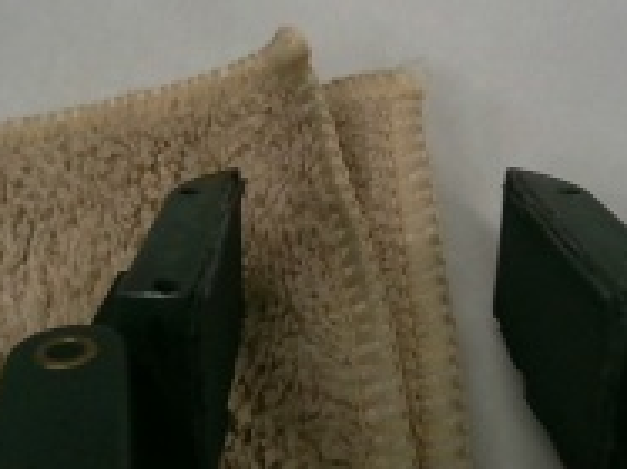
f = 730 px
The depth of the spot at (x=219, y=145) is 11.4 centimetres.
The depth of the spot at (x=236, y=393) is 9.6 centimetres.
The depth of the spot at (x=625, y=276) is 7.2 centimetres.
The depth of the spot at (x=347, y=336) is 9.3 centimetres.
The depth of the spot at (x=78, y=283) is 11.1 centimetres.
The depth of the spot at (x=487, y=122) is 13.0 centimetres.
